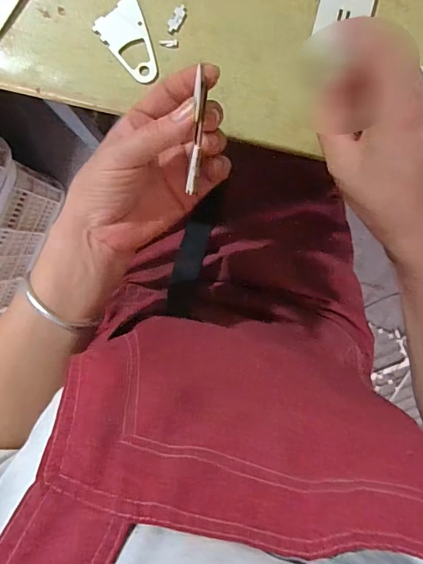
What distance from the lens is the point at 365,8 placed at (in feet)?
1.151

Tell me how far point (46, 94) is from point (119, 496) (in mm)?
317

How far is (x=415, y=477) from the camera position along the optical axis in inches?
8.86

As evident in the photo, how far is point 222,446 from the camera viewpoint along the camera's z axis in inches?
9.27

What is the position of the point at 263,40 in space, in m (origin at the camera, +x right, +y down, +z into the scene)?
(0.046, -0.213, 0.350)

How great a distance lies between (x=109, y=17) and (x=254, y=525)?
386 millimetres

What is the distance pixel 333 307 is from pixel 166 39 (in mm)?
349

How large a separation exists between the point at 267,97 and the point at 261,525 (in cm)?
31.3

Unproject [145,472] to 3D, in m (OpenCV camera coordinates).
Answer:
(-0.033, 0.093, 0.211)

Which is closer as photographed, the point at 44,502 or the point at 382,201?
the point at 44,502

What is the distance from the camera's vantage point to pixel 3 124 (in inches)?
36.10

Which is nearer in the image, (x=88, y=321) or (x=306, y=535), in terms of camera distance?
(x=306, y=535)

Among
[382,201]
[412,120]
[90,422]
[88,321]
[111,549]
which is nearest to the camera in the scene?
[111,549]

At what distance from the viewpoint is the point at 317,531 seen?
0.203 m

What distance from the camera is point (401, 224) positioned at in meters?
0.283

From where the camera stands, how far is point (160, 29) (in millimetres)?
343

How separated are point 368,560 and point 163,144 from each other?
0.811 ft

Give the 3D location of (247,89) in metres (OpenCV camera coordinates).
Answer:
(0.031, -0.169, 0.351)

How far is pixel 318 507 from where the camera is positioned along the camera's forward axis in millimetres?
212

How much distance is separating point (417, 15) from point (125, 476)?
42.2cm

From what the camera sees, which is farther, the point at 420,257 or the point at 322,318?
the point at 322,318

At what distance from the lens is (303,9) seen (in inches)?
13.84

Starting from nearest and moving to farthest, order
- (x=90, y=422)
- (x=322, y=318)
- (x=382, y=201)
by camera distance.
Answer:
(x=90, y=422), (x=382, y=201), (x=322, y=318)
